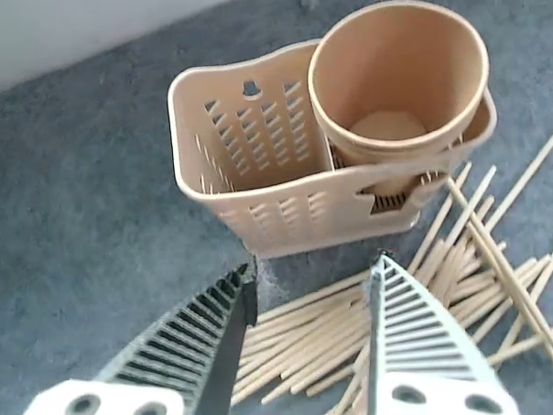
Estimate how far point x=327, y=384 lies from the basket at x=255, y=213 in the physical scene.
Estimated: 15.1 centimeters.

Find the distance between the chopsticks at x=320, y=337 and the camera.
30.5 centimeters from the camera.

Is the basket at x=255, y=213 at a shallower depth than point x=493, y=295? True or false?
True

